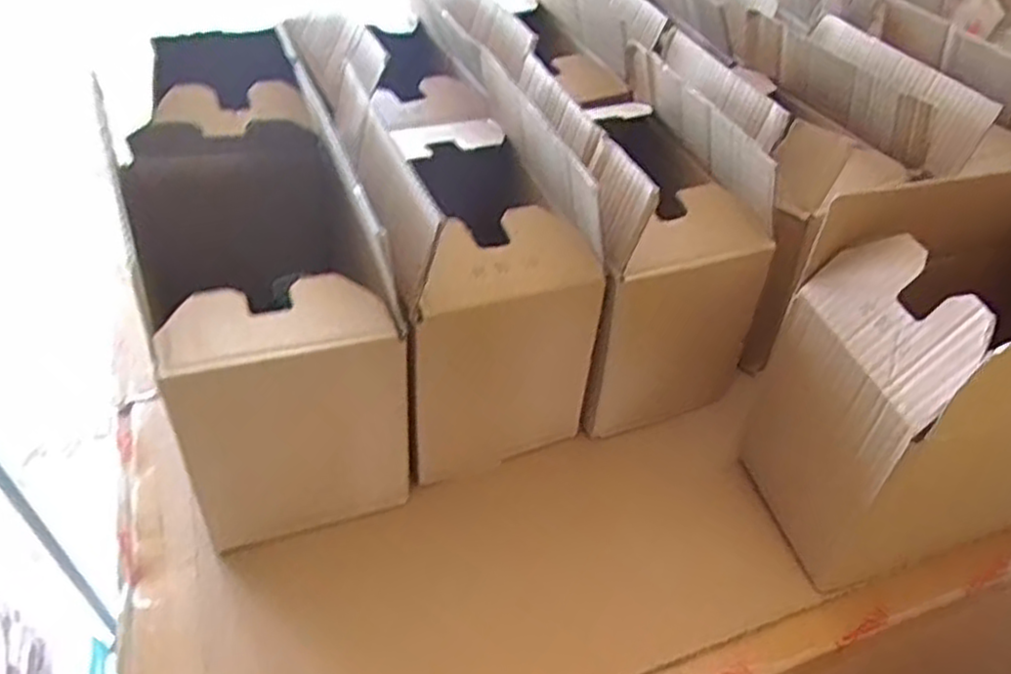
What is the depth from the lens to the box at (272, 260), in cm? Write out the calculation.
Edge pixels: (202, 33), (319, 528)
True size across the view ~ 36.5 cm
Size in pixels = sqrt((319 - 202)**2 + (528 - 33)**2) = 509 px
Focal length ~ 730 px
Distance = focal length * true size / size in pixels = 730 * 36.5 / 509 = 52.3 cm
